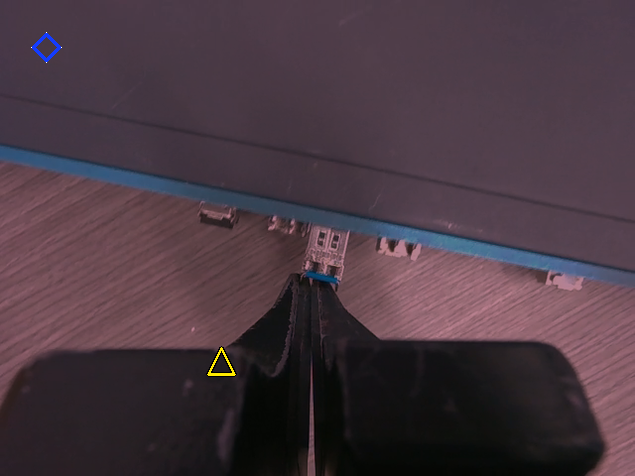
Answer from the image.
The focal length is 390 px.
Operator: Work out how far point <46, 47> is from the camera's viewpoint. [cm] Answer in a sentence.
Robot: As far as I can tell, point <46, 47> is 12.2 cm from the camera.
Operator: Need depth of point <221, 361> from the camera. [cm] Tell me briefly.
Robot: Point <221, 361> is at a depth of 3.4 cm.
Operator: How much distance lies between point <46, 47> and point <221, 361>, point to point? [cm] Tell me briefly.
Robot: The Euclidean distance from point <46, 47> to point <221, 361> measures 13.8 cm.
